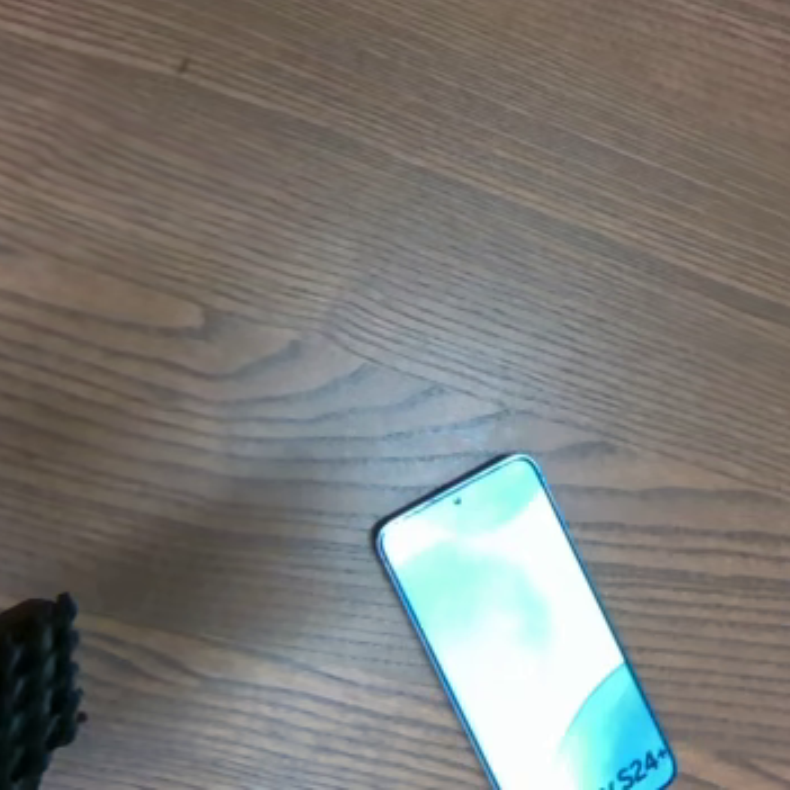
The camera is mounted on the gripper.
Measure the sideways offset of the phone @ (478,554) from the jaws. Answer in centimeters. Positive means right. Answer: 2.3
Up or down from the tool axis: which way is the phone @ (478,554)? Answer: down
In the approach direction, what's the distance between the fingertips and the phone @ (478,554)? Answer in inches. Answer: 6.6
